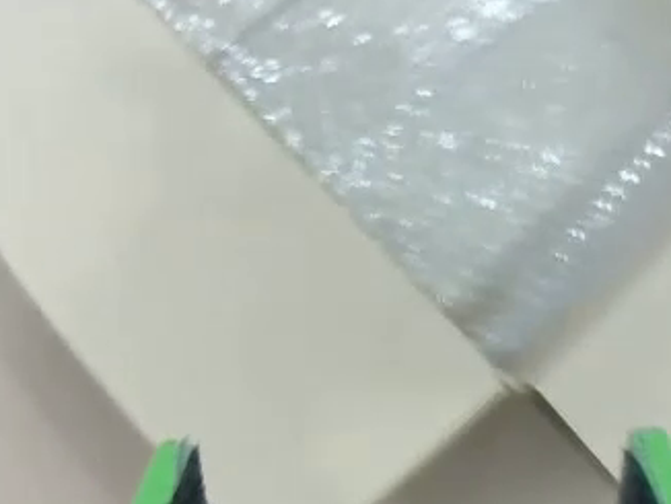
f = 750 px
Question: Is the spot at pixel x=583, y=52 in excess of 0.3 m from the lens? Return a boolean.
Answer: True

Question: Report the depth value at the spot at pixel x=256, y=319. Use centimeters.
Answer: Around 28.7 cm

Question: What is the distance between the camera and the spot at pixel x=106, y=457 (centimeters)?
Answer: Around 36.9 cm

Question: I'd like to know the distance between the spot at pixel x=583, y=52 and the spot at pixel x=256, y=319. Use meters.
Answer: Around 0.233 m

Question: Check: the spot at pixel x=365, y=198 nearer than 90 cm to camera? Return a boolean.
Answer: True

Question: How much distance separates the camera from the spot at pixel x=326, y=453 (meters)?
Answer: Around 0.282 m

